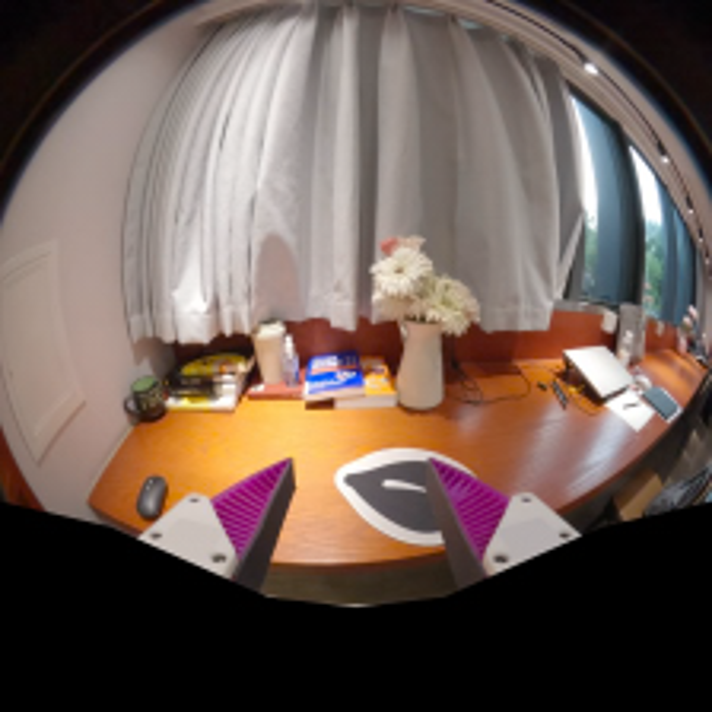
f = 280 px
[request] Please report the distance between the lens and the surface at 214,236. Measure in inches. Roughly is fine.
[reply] 20 inches
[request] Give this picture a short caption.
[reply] Gripper over a wooden desk
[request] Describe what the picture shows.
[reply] A fisheye view shows a gripper with two purple-lined fingers in front of a wooden desk holding a mouse, a mug, books and a vase of flowers, with grey curtains behind.
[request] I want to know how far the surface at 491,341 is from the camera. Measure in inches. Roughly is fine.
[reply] 34 inches
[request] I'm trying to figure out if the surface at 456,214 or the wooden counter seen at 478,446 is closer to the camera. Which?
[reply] The wooden counter seen at 478,446
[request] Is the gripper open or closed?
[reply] The gripper is open, with a gap between its two fingers.
